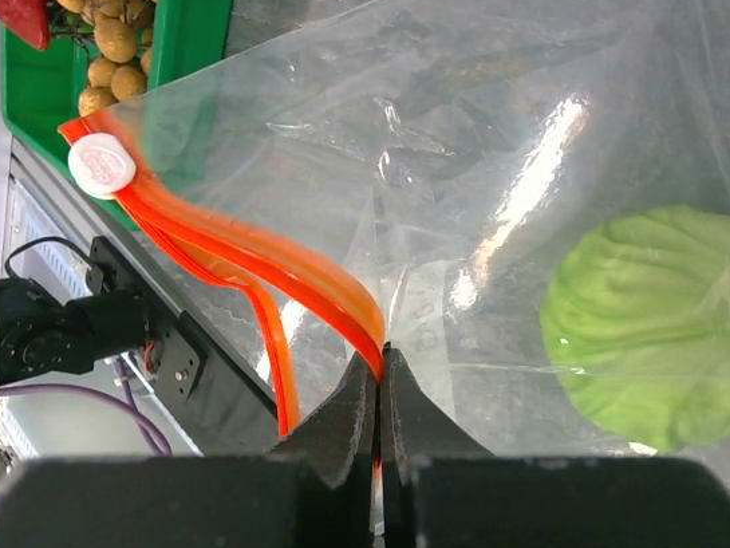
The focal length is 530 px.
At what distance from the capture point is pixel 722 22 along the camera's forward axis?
0.22m

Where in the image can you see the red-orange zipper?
(229, 251)

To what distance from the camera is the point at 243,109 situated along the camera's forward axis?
1.335ft

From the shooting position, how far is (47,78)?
53.1 cm

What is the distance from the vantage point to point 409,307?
0.35 m

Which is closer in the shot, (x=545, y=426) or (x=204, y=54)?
(x=545, y=426)

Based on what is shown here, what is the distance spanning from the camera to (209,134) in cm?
42.8

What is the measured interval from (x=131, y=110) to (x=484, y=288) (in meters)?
0.28

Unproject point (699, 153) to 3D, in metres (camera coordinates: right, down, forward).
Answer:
(0.154, -0.055, 0.233)

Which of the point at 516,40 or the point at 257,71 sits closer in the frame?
the point at 516,40

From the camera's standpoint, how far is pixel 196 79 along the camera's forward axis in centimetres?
39.8

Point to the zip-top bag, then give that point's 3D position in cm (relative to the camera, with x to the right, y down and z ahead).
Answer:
(497, 164), at (7.5, -6.2, 29.3)

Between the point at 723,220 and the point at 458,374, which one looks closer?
the point at 723,220

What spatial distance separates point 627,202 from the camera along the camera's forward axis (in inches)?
10.07

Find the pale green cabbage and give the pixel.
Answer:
[673,327]

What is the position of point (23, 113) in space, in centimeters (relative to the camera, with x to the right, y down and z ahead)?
(-33.6, -15.8, 53.0)

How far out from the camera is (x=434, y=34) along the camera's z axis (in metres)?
0.30

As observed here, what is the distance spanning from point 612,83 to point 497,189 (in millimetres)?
78

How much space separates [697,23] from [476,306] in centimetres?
17.8

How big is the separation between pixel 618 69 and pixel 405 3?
0.432ft
